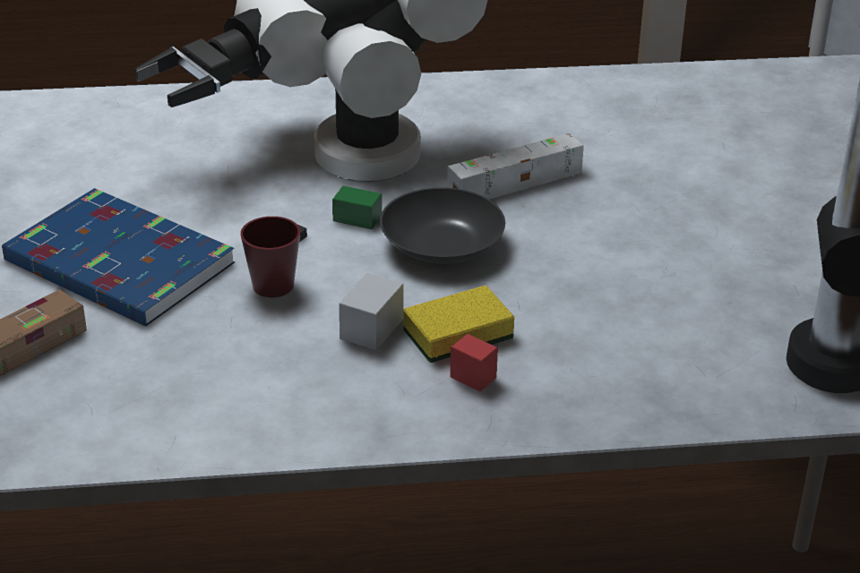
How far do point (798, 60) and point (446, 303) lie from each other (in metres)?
0.858

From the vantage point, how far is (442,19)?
6.682 feet

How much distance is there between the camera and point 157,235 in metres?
1.982

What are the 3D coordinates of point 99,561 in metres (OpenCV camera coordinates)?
(-0.569, 0.475, 2.783)

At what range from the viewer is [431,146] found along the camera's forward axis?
2.207 m

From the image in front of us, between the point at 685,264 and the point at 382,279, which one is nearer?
the point at 382,279

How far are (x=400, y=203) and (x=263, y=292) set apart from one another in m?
0.229

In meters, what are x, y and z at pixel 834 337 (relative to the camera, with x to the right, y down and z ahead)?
(0.443, 0.055, 1.766)

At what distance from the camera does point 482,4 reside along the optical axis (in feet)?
6.706

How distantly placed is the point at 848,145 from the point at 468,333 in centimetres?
46.5

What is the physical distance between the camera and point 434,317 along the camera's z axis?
183.7cm

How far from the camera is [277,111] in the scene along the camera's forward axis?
227.9 centimetres

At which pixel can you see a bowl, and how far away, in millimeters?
(442, 225), 2042 millimeters

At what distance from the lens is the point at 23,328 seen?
180.2 centimetres

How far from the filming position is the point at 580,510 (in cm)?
290.1

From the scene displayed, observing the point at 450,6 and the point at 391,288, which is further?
the point at 450,6

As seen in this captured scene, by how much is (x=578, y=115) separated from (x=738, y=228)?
0.338 m
